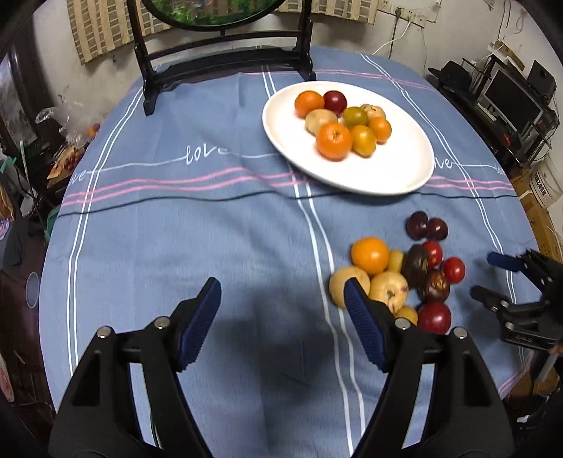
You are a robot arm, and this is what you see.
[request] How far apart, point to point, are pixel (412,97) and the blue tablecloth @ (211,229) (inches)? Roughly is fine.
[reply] 20 inches
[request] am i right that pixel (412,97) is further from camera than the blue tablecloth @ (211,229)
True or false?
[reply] true
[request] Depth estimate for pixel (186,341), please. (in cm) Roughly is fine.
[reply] 6 centimeters
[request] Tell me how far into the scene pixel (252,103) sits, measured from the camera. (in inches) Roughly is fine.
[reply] 13 inches
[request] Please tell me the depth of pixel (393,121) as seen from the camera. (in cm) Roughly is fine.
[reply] 30 centimeters
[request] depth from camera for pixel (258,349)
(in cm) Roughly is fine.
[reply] 16 centimeters
